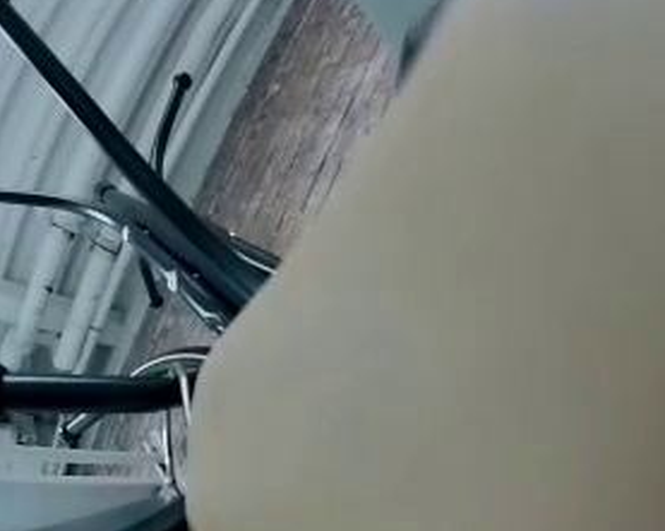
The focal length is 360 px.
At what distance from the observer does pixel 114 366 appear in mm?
1342

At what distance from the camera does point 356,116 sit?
37.45 inches

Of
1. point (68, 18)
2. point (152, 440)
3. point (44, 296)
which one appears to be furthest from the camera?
point (68, 18)

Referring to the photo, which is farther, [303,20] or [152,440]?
[303,20]

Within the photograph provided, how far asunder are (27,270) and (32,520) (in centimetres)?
115.6

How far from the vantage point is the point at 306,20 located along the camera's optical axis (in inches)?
51.32

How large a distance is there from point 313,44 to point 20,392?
1.379 m

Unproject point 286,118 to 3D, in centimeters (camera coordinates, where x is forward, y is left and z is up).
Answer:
(114.2, 12.9, 46.8)

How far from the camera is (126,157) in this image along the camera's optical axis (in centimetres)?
16.9

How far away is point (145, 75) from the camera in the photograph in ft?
4.145

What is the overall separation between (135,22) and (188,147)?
0.701 meters

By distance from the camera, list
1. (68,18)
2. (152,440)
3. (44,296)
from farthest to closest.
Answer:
(68,18), (44,296), (152,440)

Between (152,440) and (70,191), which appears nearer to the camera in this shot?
(152,440)

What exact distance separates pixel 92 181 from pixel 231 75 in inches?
27.43

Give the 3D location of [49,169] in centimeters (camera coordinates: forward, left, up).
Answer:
(122.3, 115.0, 45.7)

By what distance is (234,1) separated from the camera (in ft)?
4.018

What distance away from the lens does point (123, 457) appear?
0.697 meters

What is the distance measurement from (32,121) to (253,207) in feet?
3.421

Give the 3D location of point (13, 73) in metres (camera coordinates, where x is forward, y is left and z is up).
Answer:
(1.027, 1.187, 0.841)

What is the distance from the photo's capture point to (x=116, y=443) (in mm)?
1141

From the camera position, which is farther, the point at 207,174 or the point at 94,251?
the point at 207,174

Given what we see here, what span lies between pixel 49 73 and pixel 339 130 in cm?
87.8

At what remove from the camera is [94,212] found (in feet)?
0.930
